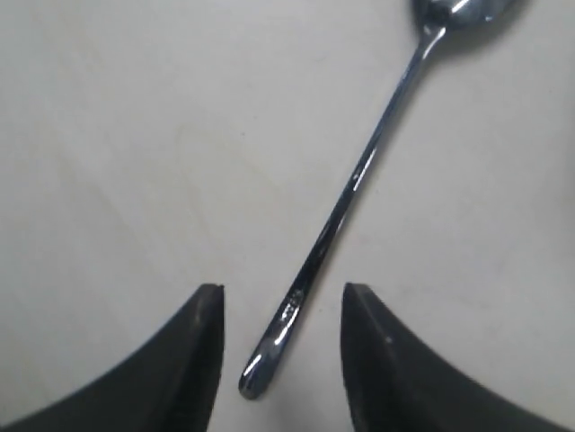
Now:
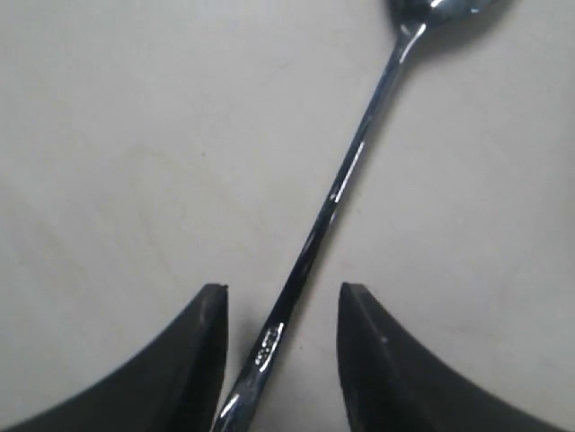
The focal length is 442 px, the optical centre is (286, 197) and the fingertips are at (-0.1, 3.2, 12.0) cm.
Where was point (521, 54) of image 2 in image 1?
[527, 58]
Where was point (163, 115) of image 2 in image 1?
[209, 96]
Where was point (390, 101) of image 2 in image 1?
[410, 95]
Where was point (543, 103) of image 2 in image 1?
[544, 103]
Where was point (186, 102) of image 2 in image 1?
[230, 85]
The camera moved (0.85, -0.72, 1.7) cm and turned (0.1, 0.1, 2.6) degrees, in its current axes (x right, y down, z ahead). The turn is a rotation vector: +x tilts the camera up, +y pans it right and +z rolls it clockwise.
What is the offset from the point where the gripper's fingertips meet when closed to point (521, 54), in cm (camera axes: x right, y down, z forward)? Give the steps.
Match in image 1: (527, 58)
Lens distortion: small
Without the rotation = (527, 58) rotated by (-0.1, -0.1, -2.6) degrees = (519, 48)
Disparity in y = 48 - 54 = -6 px, too small to triangulate
Estimated depth ≈ 12.2 cm
Right of the camera = (x - centre x) · depth / focal length = (521 - 286) · 12.2 / 442 = 6.5 cm
Down from the camera = (y - centre y) · depth / focal length = (54 - 197) · 12.2 / 442 = -3.9 cm
From the fingertips = (right, down, depth) - fingertips = (6.5, -3.9, 12.2) - (-0.1, 3.2, 12.0) = (6.6, -7.1, 0.2) cm
Between the fingers? no
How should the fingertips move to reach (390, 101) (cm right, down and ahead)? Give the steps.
Match in image 1: (410, 95)
Lens distortion: small
Without the rotation = (410, 95) rotated by (-0.1, -0.1, -2.6) degrees = (404, 90)
Disparity in x = 404 - 390 = 14 px
Pixels from centre = 404 - 286 = 118 px
Depth = (focal length · move right - pixels from centre · move ahead) / disparity = (442 · 0.85 - 118 · 1.7) / 14 = (375.7 - 200.6) / 14 = 175.1 / 14 = 12.5 cm
Right of the camera = (x - centre x) · depth / focal length = (390 - 286) · 12.5 / 442 = 2.9 cm
Down from the camera = (y - centre y) · depth / focal length = (101 - 197) · 12.5 / 442 = -2.7 cm
From the fingertips = (right, down, depth) - fingertips = (2.9, -2.7, 12.5) - (-0.1, 3.2, 12.0) = (3.0, -5.9, 0.5) cm
Between the fingers? no
